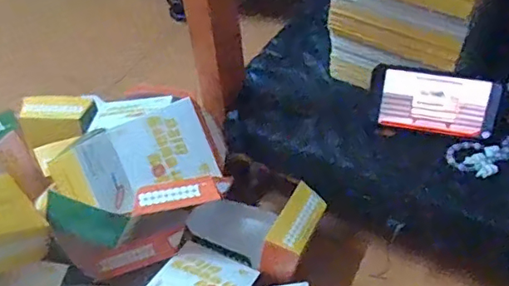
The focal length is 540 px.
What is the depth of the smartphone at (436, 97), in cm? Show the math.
Edge pixels: (369, 91), (499, 109)
Real size across the view ≈ 16.6 cm
Size in the image = sqrt((499 - 369)^2 + (109 - 91)^2) = 131 px
Distance = focal length * real size / size in the image = 540 * 16.6 / 131 = 68.4 cm
